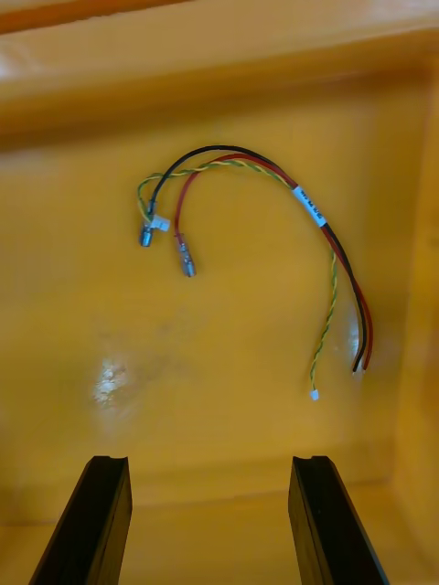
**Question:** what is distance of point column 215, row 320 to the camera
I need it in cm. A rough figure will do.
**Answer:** 20 cm

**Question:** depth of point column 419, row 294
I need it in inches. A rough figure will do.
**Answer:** 8 in

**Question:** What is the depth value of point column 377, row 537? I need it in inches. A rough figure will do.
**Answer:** 9 in

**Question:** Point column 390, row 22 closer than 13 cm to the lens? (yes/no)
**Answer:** yes

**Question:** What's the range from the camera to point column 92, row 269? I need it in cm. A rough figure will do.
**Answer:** 19 cm

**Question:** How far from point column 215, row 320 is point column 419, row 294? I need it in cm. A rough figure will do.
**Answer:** 11 cm

